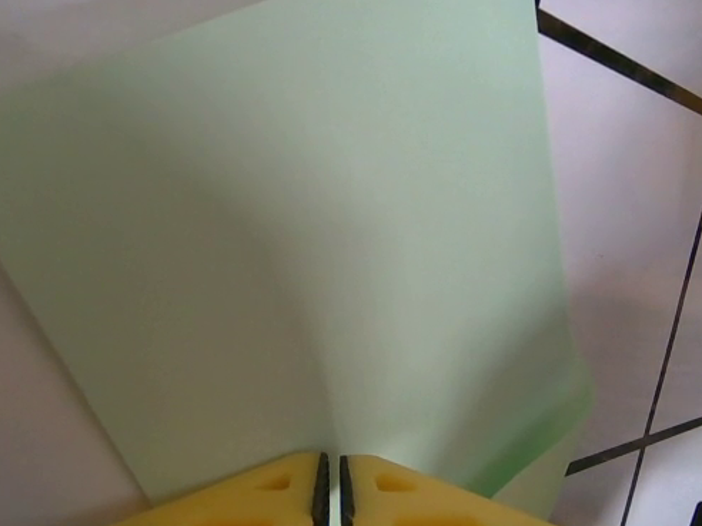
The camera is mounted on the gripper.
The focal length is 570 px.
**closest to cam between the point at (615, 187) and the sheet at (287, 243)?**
the sheet at (287, 243)

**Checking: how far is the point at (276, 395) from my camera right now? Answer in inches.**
around 3.3 inches

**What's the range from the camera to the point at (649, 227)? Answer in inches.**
around 5.9 inches

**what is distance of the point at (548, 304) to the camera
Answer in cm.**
around 12.7 centimetres

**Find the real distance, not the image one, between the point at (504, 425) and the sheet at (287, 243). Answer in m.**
around 0.073 metres

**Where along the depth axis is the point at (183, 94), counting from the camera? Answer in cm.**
around 6.7 centimetres

